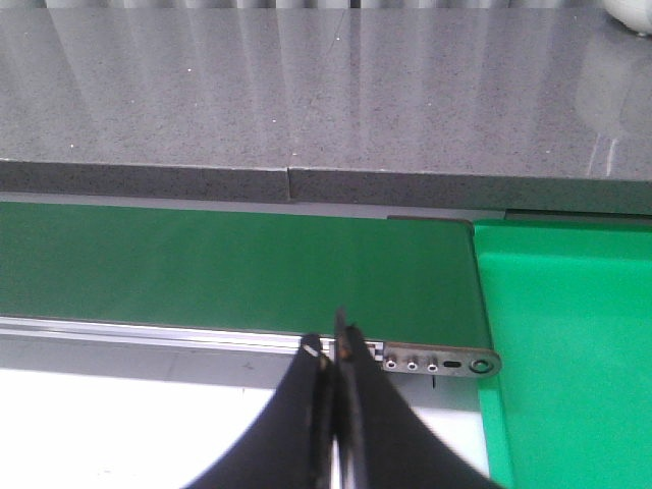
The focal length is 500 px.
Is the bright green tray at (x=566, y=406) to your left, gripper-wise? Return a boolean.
False
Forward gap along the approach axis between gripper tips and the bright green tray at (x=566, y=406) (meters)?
It's 0.222 m.
